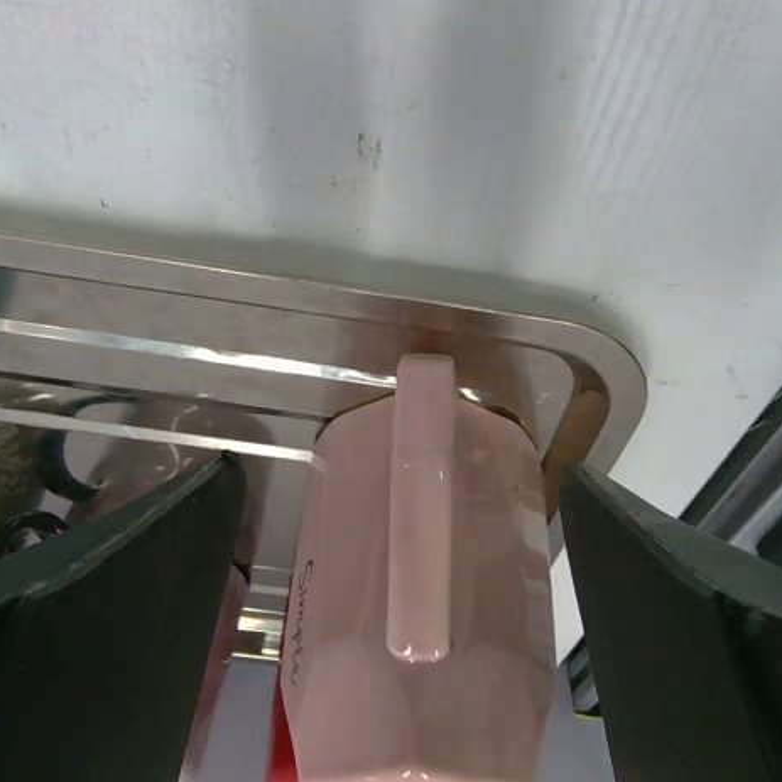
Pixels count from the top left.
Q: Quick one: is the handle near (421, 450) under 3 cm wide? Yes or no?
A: yes
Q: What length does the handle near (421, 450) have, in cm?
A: 7.6 cm
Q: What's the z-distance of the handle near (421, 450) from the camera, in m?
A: 0.167 m
